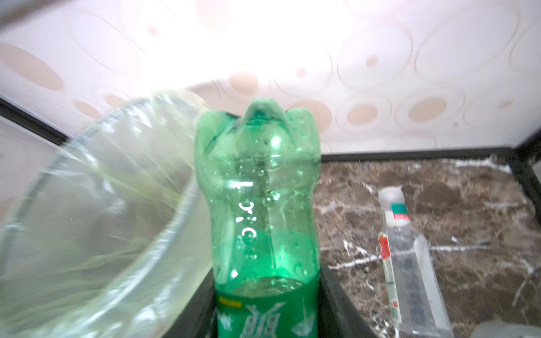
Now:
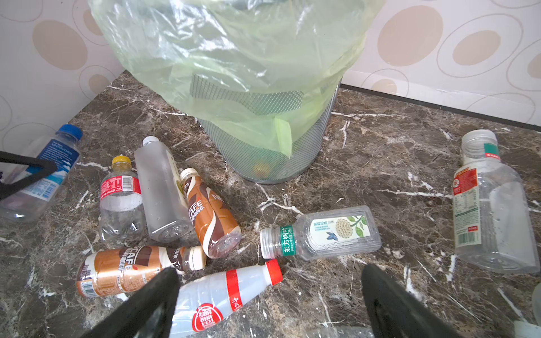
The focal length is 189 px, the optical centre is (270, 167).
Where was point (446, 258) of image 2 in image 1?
[391, 329]
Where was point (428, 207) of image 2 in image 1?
[366, 274]
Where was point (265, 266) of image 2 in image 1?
out of view
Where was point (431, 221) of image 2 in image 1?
[371, 290]
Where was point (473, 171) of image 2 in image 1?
[386, 239]
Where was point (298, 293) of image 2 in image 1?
out of view
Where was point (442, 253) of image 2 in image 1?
[386, 324]
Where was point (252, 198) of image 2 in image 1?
hidden
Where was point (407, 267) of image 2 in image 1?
out of view
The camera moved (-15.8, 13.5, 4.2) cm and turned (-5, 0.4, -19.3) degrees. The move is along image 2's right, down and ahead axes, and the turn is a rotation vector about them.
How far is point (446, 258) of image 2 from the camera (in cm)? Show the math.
Match in image 1: (391, 329)
Lens distortion: small, but non-square pixels can throw off triangulation
Estimated depth ≈ 27.9 cm
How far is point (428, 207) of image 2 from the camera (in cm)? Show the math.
Match in image 1: (366, 274)
Lens distortion: small, but non-square pixels can throw off triangulation
Estimated depth ≈ 31.5 cm
